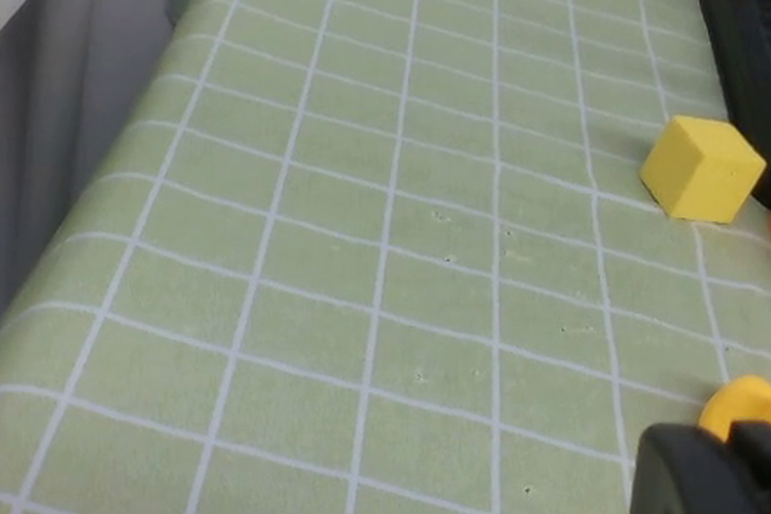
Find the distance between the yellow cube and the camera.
48.1 cm
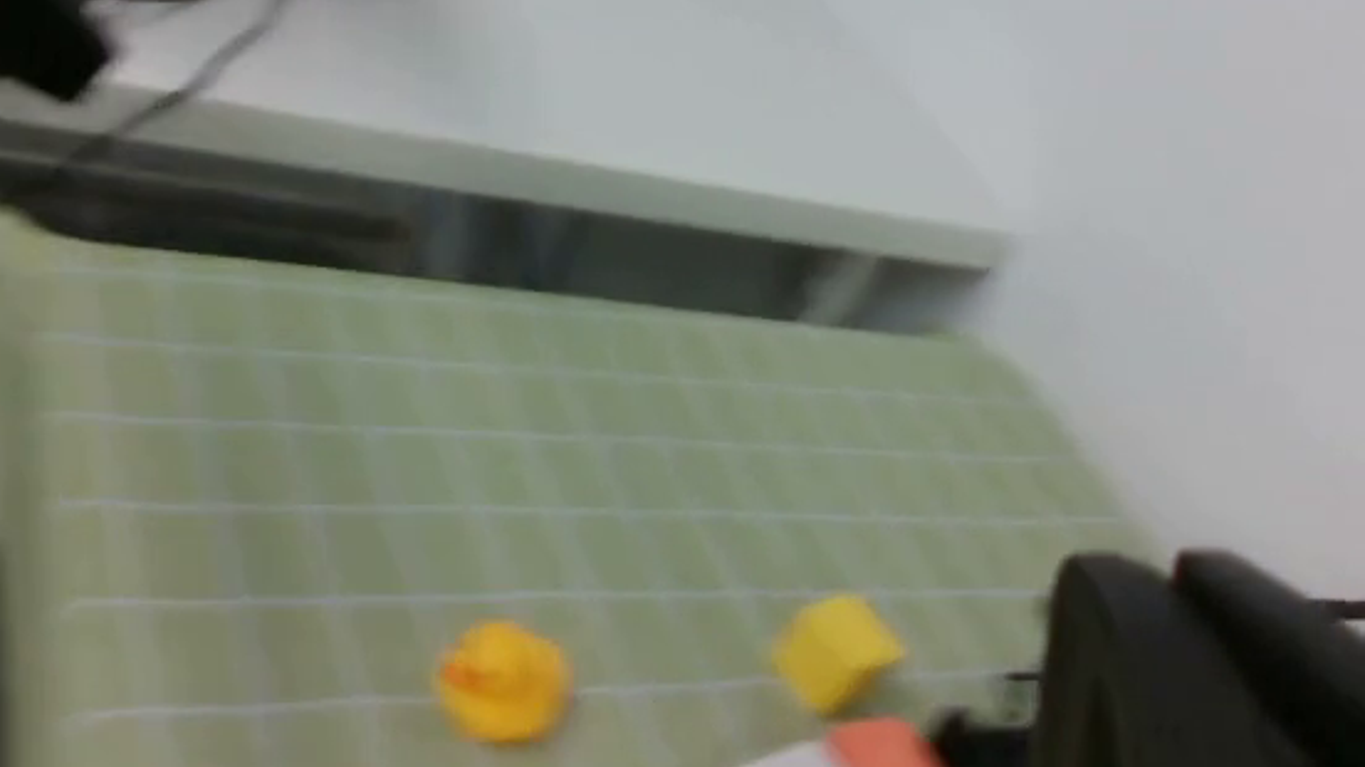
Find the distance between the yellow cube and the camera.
62.9 cm
